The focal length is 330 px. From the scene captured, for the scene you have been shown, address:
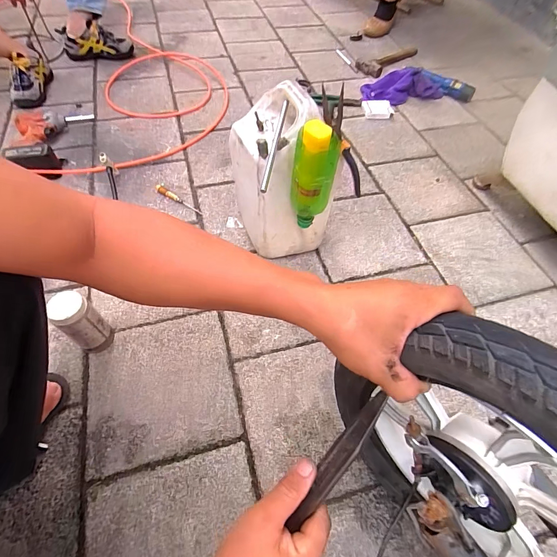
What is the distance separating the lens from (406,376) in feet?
0.980

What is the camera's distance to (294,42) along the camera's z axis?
4.504ft

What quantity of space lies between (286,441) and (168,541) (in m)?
0.213

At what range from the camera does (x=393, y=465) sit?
0.463 m

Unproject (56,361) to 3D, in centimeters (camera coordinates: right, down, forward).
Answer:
(-39.9, 14.9, 60.0)

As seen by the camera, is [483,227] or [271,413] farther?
[483,227]

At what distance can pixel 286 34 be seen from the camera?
145.2 cm

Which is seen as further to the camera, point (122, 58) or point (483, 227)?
point (122, 58)

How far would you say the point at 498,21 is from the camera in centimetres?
141.5

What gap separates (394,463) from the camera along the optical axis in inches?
18.13

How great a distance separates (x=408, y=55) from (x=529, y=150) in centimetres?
82.7

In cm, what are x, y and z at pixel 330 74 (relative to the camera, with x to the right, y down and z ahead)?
(19.8, -77.3, 126.5)

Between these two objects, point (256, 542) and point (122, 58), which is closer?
point (256, 542)

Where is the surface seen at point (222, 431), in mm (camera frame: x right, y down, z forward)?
(-94, 255, 555)

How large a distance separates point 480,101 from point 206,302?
1319 mm

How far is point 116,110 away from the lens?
1.049 m

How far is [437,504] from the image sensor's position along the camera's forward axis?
322 millimetres

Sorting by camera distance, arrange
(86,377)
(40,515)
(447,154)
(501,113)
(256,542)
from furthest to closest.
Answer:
(501,113), (447,154), (86,377), (40,515), (256,542)

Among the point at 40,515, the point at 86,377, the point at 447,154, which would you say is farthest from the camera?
the point at 447,154

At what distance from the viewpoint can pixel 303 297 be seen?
11.87 inches

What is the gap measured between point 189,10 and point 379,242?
57.45 inches

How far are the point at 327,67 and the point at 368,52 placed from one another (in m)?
0.231

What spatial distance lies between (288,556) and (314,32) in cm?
172.5
